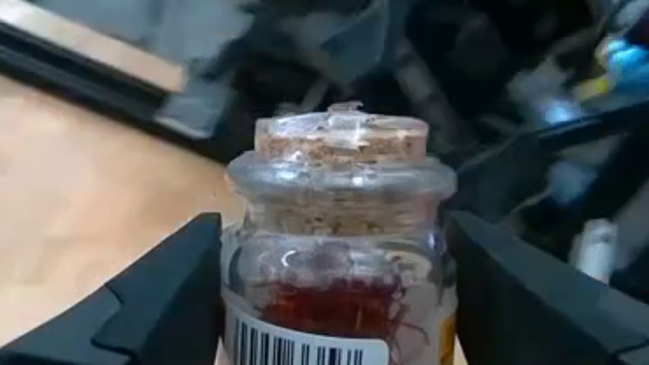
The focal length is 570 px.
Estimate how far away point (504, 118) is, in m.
0.244
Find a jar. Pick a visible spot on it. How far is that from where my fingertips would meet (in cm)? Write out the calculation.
Where the fingertips would meet: at (329, 247), depth ≈ 11.0 cm
Jar: at (335, 264), depth ≈ 8.2 cm
Forward = object depth − fingertip depth = 8.2 − 11.0 = -2.8 cm
Right of the fingertips ≈ -0.2 cm
Down from the fingertips ≈ -0.2 cm
Straight-line distance = √(forward² + right² + down²) = √((-2.8)² + (-0.2)² + (-0.2)²) = 2.8 cm
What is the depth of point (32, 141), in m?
0.503
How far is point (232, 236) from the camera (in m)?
0.095
